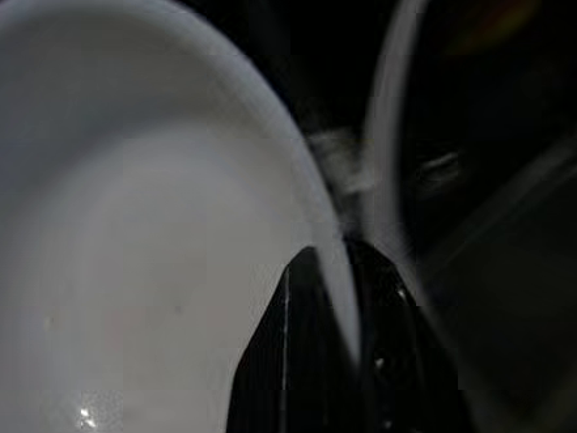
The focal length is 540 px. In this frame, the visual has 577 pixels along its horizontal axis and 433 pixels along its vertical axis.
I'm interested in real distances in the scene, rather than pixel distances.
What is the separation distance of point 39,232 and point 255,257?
0.216ft

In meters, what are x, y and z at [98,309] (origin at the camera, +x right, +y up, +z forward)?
(-0.051, -0.024, 0.143)

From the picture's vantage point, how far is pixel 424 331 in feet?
0.240

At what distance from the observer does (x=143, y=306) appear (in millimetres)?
137

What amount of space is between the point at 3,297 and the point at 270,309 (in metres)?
0.103

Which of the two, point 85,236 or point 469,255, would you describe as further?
point 469,255

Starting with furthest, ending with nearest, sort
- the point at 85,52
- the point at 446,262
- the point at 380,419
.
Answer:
1. the point at 446,262
2. the point at 85,52
3. the point at 380,419

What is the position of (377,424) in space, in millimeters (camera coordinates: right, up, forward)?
(11, -25, 64)

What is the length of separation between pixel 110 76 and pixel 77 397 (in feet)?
0.284

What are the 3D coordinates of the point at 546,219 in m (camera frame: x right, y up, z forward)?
(0.231, -0.002, 0.477)

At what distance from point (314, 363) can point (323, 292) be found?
12 millimetres

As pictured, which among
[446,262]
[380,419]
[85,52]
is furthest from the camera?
[446,262]

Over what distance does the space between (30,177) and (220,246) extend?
5.6 cm

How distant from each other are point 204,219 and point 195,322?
2.6cm

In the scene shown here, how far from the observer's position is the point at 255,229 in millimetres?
117

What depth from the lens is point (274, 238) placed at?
0.115m

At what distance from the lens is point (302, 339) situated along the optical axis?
2.87 inches

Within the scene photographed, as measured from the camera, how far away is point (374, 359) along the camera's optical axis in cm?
6.9

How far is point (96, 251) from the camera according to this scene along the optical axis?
0.141m

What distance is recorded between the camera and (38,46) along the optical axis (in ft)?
0.362

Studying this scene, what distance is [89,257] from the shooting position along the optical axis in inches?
5.62

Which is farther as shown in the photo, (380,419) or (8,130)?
(8,130)

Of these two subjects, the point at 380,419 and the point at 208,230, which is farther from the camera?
the point at 208,230
